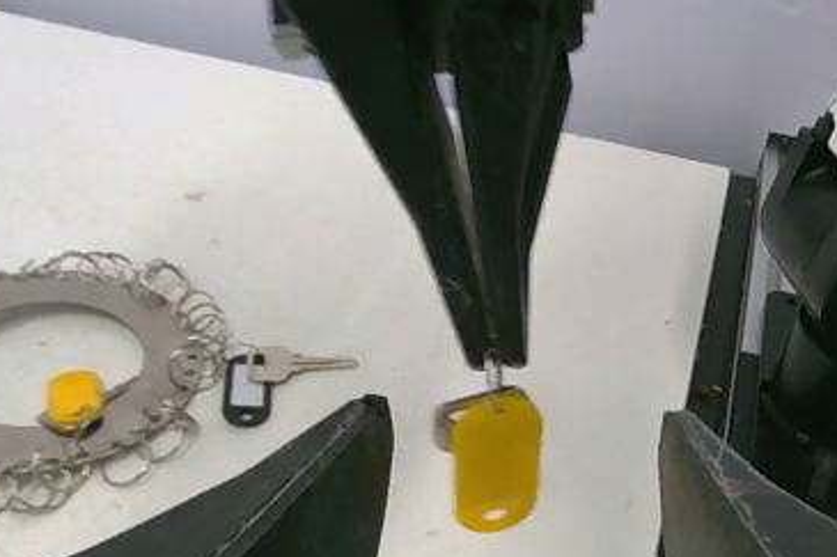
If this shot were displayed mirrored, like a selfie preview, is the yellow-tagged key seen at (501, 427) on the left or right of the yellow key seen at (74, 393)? left
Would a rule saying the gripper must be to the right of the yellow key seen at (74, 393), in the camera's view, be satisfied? yes
